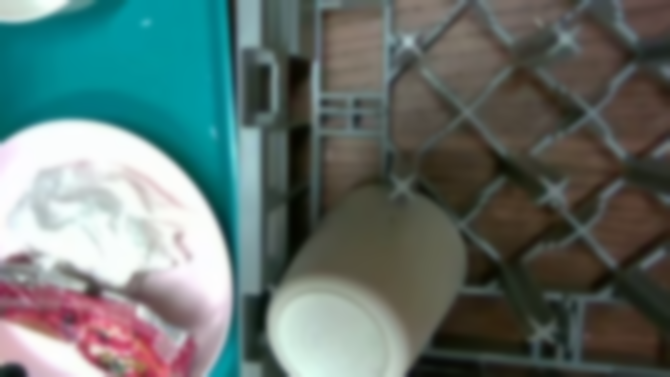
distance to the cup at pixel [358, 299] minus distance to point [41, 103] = -5.0 inches.
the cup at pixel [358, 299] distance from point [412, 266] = 1.3 inches.
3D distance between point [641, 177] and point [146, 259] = 9.6 inches.
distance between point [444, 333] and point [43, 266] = 8.8 inches.
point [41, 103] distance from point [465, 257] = 10.3 inches.
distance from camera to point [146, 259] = 11.8 inches.
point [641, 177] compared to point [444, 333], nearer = Point [641, 177].
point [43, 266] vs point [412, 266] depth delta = 2.8 inches.
